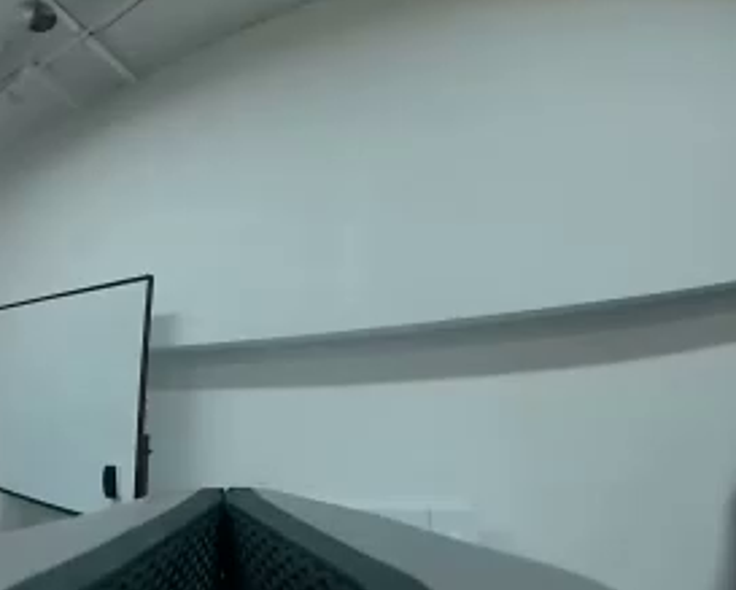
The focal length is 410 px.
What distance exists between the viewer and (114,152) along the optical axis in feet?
5.881

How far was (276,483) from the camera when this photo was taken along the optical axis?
130.5 centimetres

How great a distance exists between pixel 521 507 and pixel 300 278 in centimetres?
98.1

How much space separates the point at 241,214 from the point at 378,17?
1074 millimetres

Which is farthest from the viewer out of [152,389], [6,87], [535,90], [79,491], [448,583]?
[6,87]

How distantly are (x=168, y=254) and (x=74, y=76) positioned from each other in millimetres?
1462

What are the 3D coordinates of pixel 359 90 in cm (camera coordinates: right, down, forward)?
(0.1, -79.5, 152.1)

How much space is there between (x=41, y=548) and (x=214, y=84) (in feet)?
6.919

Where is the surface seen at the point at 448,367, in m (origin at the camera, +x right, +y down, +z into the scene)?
(0.260, 0.227, 1.324)

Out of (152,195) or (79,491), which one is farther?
(152,195)

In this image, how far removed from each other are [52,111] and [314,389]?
2552 mm

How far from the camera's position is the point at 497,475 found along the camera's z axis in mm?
1199

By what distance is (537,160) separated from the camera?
4.235 feet

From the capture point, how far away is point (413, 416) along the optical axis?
4.266ft

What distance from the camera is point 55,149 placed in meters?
1.978

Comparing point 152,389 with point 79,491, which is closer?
point 79,491

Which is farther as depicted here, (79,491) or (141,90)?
(141,90)

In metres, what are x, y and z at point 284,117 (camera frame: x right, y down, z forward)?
(-0.311, -0.733, 1.567)

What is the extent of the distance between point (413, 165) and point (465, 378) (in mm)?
705

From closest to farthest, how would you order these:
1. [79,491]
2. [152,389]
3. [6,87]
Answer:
[79,491], [152,389], [6,87]

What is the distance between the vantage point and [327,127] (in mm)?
1503

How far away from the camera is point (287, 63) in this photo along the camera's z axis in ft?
5.455

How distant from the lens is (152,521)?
0.078 metres
